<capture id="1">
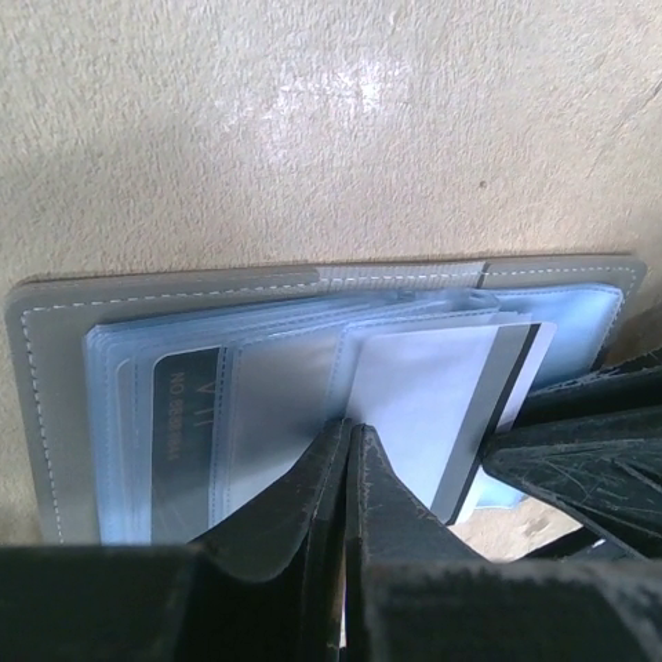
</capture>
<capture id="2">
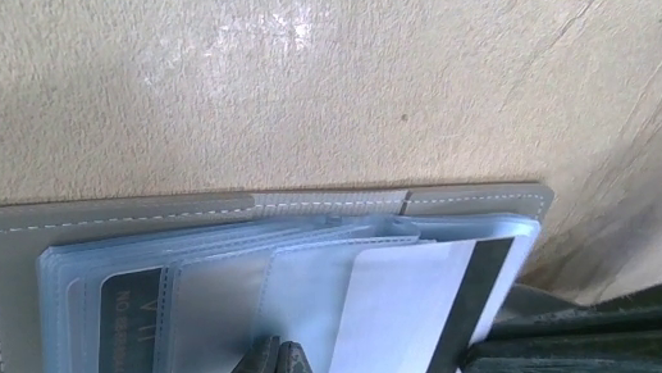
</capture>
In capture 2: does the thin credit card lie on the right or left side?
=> left
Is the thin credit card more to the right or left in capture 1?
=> left
